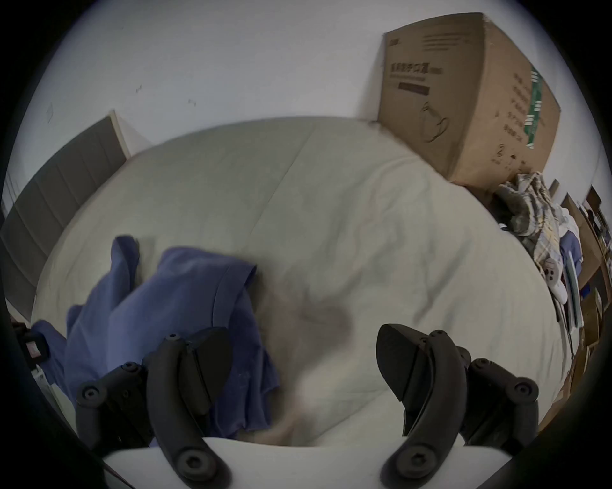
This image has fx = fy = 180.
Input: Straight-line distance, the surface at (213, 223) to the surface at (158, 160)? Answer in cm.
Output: 58.2 cm
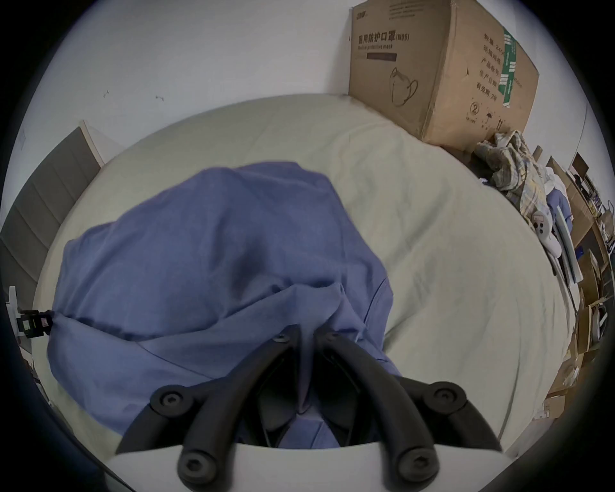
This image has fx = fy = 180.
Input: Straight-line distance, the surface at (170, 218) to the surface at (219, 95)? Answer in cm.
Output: 83.1 cm
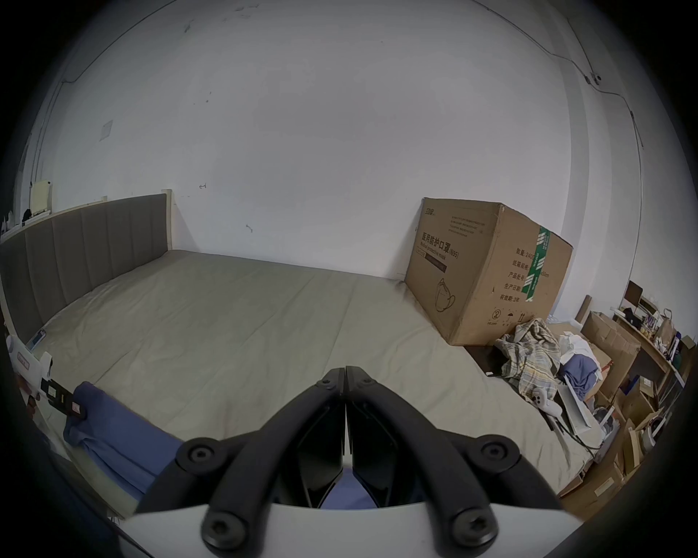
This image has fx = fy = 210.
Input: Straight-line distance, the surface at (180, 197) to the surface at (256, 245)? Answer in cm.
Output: 62.4 cm
